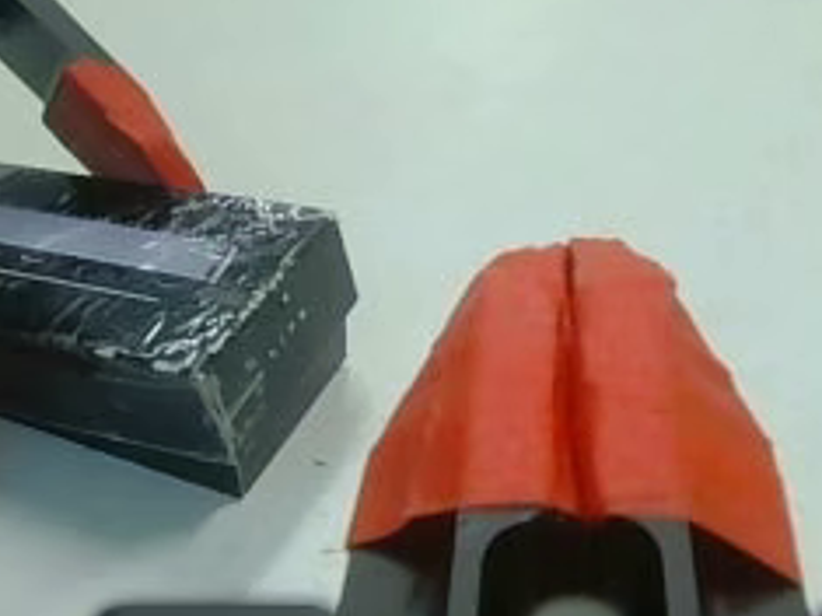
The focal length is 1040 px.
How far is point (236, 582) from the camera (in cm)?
20.3
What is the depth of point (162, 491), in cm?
21.8
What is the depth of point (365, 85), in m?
0.354
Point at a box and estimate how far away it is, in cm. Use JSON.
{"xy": [148, 323], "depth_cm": 20.4}
